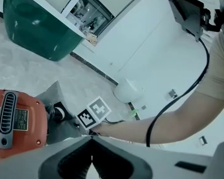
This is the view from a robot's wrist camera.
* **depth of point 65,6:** 113.9 centimetres.
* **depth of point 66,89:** 100.6 centimetres.
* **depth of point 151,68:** 251.5 centimetres.
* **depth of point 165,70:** 228.9 centimetres.
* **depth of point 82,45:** 168.2 centimetres.
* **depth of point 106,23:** 172.3 centimetres.
